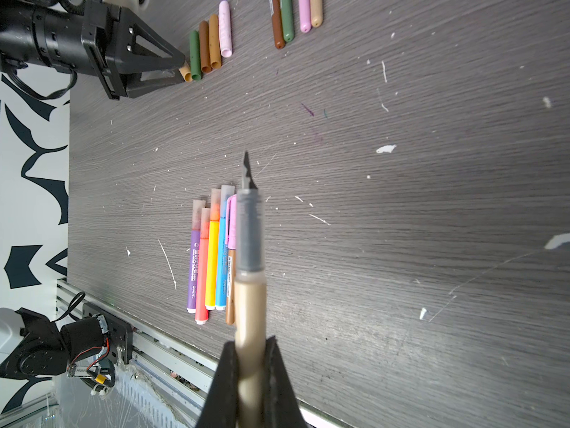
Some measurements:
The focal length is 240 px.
- Depth to pixel 274,171, please.
- 247 millimeters
- i need the depth for pixel 213,80
- 292 millimeters
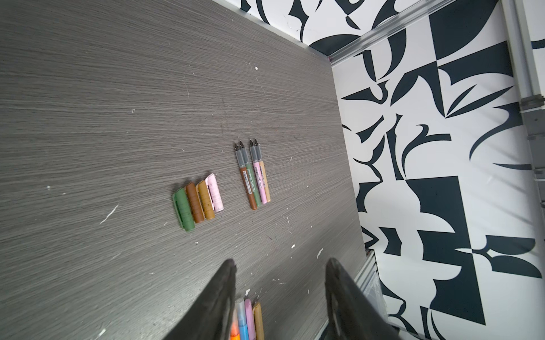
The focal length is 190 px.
- Depth to pixel 350,305, please.
- 66 millimeters
- i need the depth for pixel 388,134
- 676 millimeters
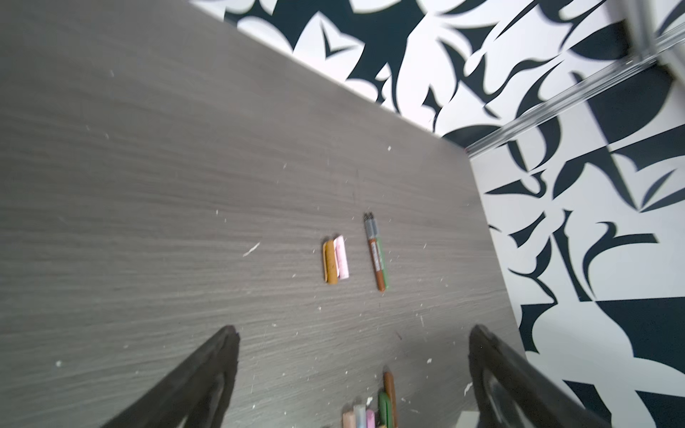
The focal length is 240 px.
- Depth to pixel 394,320, please.
- 387 millimeters
- i need the depth for pixel 613,261
- 551 millimeters
